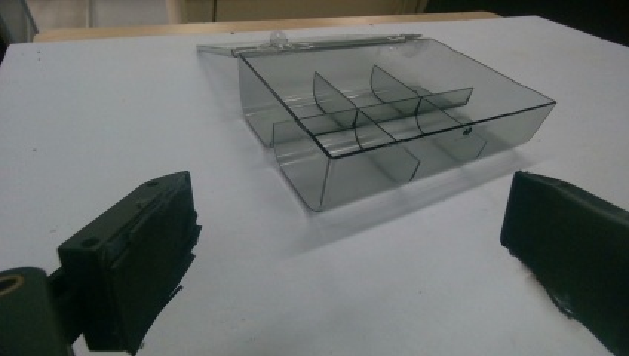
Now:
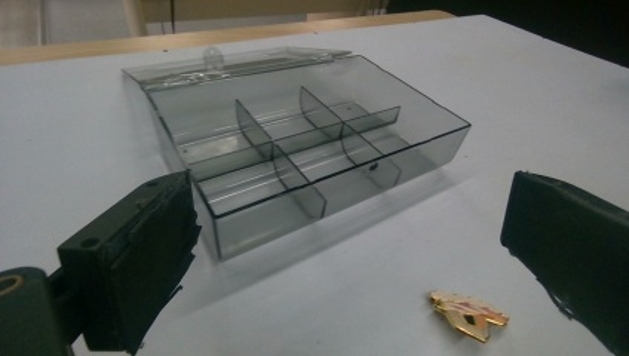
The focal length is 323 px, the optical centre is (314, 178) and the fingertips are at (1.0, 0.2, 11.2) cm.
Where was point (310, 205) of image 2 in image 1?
[396, 169]
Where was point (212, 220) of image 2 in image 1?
[328, 160]
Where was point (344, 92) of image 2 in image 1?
[413, 75]
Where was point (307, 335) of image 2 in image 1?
[408, 285]
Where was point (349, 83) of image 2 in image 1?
[419, 66]
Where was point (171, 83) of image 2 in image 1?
[263, 49]
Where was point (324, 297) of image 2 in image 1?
[418, 253]
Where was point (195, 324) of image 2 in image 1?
[299, 266]
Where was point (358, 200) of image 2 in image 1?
[438, 171]
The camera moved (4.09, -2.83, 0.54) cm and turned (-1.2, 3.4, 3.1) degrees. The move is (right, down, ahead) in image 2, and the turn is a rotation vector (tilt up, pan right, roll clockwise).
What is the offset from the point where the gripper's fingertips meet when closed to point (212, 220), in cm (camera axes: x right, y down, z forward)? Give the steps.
In image 1: (328, 160)
Lens distortion: small
Corrected for the turn = (328, 160) rotated by (1.2, -3.4, -3.1) degrees = (308, 153)
Disparity in x = 308 - 212 = 96 px
Pixels from centre = 308 - 314 = -6 px
Depth = (focal length * move right - pixels from centre * move ahead) / disparity = (323 * 4.09 - (-6) * 0.54) / 96 = (1321.07 - (-3.24)) / 96 = 1324.31 / 96 = 13.8 cm
Right of the camera = (x - centre x) * depth / focal length = (212 - 314) * 13.8 / 323 = -4.4 cm
Down from the camera = (y - centre y) * depth / focal length = (220 - 178) * 13.8 / 323 = 1.8 cm
Offset = (right, down, depth) - fingertips = (-4.4, 1.8, 13.8) - (1.0, 0.2, 11.2) = (-5.4, 1.6, 2.6) cm
Between the fingers? no
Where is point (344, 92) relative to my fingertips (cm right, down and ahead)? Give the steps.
In image 1: (413, 75)
Lens distortion: small
Corrected for the turn = (413, 75) rotated by (1.2, -3.4, -3.1) degrees = (387, 65)
Disparity in x = 387 - 344 = 43 px
Pixels from centre = 387 - 314 = 73 px
Depth = (focal length * move right - pixels from centre * move ahead) / disparity = (323 * 4.09 - 73 * 0.54) / 43 = (1321.07 - 39.42) / 43 = 1281.65 / 43 = 29.8 cm
Right of the camera = (x - centre x) * depth / focal length = (344 - 314) * 29.8 / 323 = 2.8 cm
Down from the camera = (y - centre y) * depth / focal length = (92 - 178) * 29.8 / 323 = -7.9 cm
Offset = (right, down, depth) - fingertips = (2.8, -7.9, 29.8) - (1.0, 0.2, 11.2) = (1.8, -8.1, 18.6) cm
Between the fingers? no
